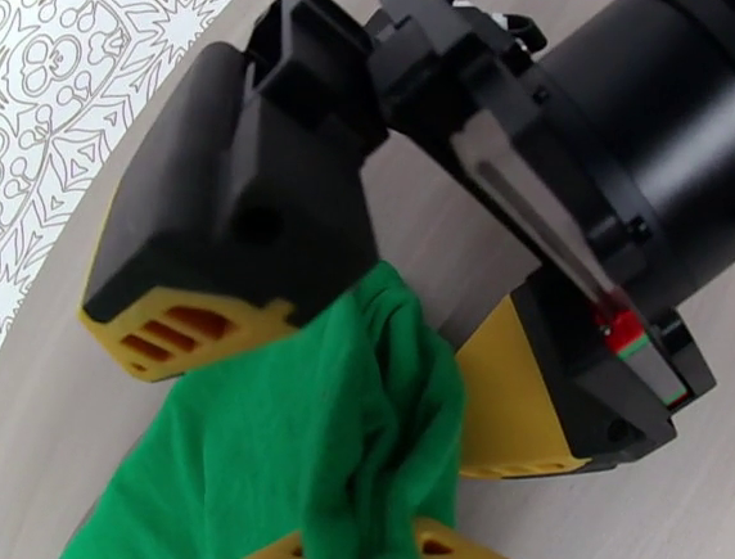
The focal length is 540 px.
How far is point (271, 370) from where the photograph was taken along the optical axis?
19.8 cm

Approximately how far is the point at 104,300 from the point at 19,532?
0.281m

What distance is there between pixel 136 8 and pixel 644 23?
0.360m

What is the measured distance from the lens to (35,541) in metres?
0.231

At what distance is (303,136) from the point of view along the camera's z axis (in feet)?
0.229

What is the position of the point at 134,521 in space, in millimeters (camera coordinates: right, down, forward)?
(-102, 105, 202)

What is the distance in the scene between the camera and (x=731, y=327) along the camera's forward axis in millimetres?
154

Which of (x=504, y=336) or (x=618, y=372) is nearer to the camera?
(x=618, y=372)

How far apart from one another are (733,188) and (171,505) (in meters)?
0.221

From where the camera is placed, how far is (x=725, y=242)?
73 millimetres

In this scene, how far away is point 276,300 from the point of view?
0.206ft

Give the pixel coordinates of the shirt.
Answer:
(274, 461)

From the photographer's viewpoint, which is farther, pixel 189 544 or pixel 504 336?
pixel 189 544

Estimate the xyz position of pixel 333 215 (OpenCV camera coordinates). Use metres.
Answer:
(-0.004, -0.007, 0.062)

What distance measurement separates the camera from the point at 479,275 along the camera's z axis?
19.8 centimetres

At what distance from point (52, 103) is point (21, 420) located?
0.212 meters

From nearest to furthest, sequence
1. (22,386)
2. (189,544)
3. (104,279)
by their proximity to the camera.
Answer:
1. (104,279)
2. (189,544)
3. (22,386)

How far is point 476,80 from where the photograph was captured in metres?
0.069
